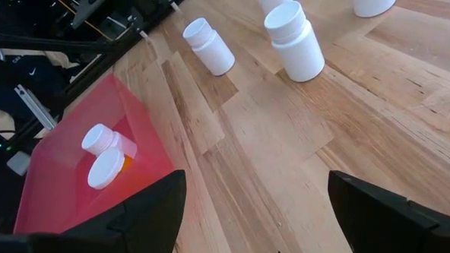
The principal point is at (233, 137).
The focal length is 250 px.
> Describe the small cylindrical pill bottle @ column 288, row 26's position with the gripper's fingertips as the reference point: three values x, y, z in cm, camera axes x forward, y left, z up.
(10.4, -3.4, 11.5)
